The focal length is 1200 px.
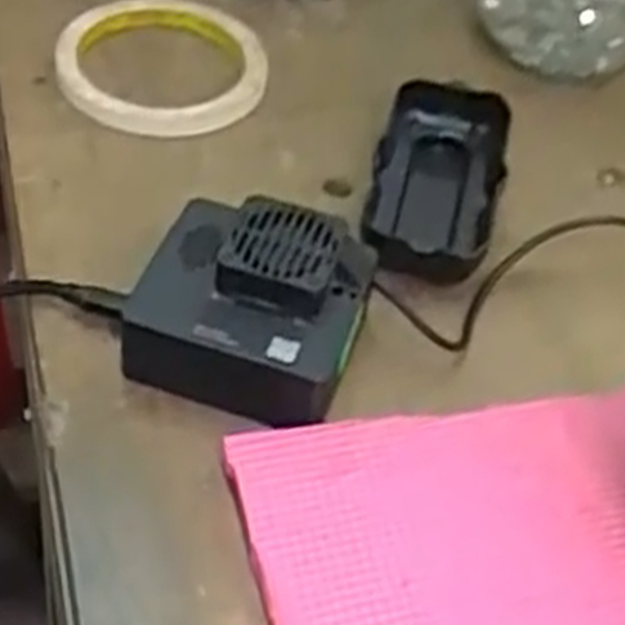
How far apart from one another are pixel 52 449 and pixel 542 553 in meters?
0.168

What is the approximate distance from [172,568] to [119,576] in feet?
0.057

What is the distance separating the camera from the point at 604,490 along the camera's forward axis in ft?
1.371

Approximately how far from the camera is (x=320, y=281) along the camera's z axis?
0.424 metres

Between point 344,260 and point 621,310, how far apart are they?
139mm

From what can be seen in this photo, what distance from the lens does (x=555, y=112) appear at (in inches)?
22.63

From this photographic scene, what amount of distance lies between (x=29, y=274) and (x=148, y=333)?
72mm

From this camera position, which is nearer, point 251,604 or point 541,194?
point 251,604

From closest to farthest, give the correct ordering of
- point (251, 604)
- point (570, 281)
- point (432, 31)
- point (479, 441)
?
point (251, 604)
point (479, 441)
point (570, 281)
point (432, 31)

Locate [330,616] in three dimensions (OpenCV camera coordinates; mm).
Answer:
(6, 94, 371)

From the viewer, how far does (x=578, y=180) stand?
54.1 centimetres

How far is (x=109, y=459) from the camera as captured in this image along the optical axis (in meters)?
0.419

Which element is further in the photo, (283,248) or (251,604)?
(283,248)

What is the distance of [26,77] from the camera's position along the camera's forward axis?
0.542 m

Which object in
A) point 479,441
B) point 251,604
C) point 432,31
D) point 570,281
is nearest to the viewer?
point 251,604

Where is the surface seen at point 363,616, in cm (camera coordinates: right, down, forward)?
(1.6, 9.4, 37.2)

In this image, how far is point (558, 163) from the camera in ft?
1.777

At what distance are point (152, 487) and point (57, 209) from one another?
136 mm

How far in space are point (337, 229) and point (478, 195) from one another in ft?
0.355

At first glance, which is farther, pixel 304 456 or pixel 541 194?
pixel 541 194

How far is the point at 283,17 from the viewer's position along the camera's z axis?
605 millimetres

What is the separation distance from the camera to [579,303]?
0.502m

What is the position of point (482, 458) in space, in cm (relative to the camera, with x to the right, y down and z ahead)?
(5.8, 5.0, 41.9)
